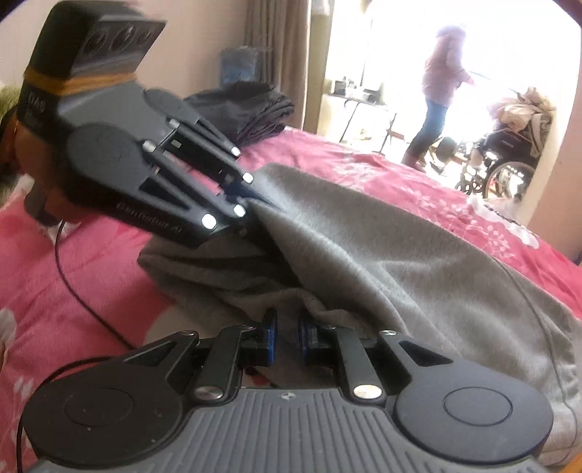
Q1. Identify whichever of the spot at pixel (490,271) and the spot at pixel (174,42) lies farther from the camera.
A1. For the spot at pixel (490,271) versus the spot at pixel (174,42), the deeper object is the spot at pixel (174,42).

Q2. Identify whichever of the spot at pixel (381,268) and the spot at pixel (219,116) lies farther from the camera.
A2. For the spot at pixel (381,268) versus the spot at pixel (219,116), the deeper object is the spot at pixel (219,116).

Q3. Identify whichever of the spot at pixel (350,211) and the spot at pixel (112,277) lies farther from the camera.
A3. For the spot at pixel (350,211) versus the spot at pixel (112,277), the deeper object is the spot at pixel (350,211).

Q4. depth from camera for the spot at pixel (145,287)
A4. The picture puts the spot at pixel (145,287) at a depth of 0.194 meters.

